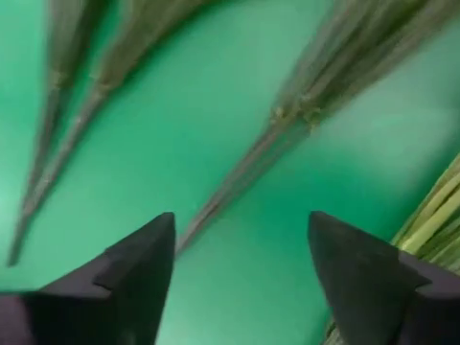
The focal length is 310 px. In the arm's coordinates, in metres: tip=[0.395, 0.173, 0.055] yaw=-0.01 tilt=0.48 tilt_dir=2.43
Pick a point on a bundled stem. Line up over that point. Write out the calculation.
Bundled stem: pixel (373, 32)
Spot straight below the gripper: (279, 199)
Gap right in the image ≈ 0.043 m
Gap up in the image ≈ 0.079 m
Image right, in the arm's axes = (cos(yaw), sin(yaw)) = (cos(-0.01), sin(-0.01)) = (1.000, -0.010)
Image up, in the arm's axes = (-sin(yaw), cos(yaw)) = (0.010, 1.000)
Move = gap right × image right + gap up × image up = 0.043 × (1.000, -0.010) + 0.079 × (0.010, 1.000) = (0.044, 0.079) m
New position = tip + move = (0.395, 0.173) + (0.044, 0.079) = (0.439, 0.252) m
Length of the move = √(0.044² + 0.079²) = 0.090 m
Lined up already (within 0.02 m)? 0.090 ≥ 0.02, so no
